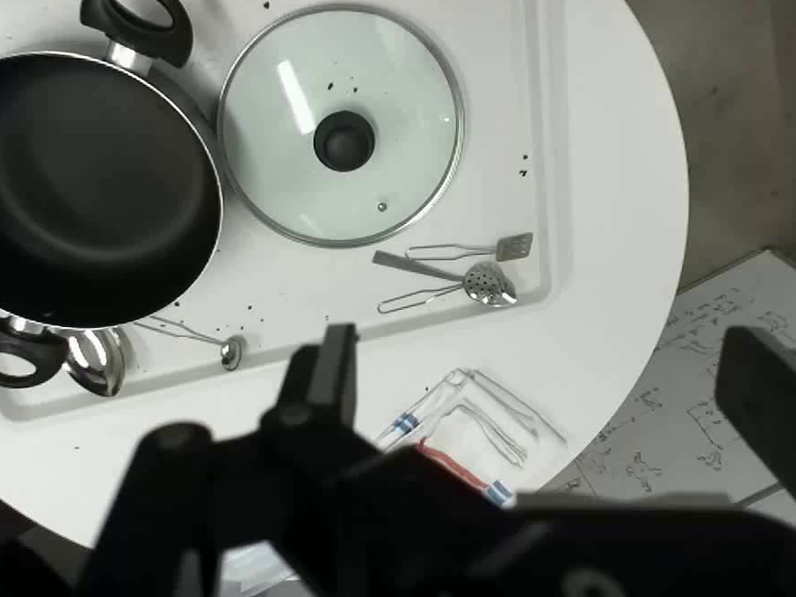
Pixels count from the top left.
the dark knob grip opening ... 6.0 centimeters
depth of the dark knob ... 61.9 centimeters
